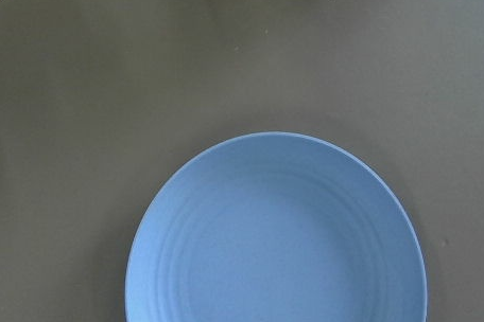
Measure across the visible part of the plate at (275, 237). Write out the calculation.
Physical size ≈ 21.4 cm
Edges: (135, 236), (415, 236)
Apparent size = 415 - 135 = 280 px
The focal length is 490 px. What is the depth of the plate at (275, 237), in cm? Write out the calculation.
Distance = focal length * physical size / apparent size = 490 * 21.4 / 280 = 37.5 cm
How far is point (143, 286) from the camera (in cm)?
37.0
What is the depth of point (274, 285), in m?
0.389
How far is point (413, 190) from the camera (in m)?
0.415
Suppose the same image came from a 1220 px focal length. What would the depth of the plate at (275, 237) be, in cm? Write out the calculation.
Distance = focal length * physical size / apparent size = 1220 * 21.4 / 280 = 93.2 cm
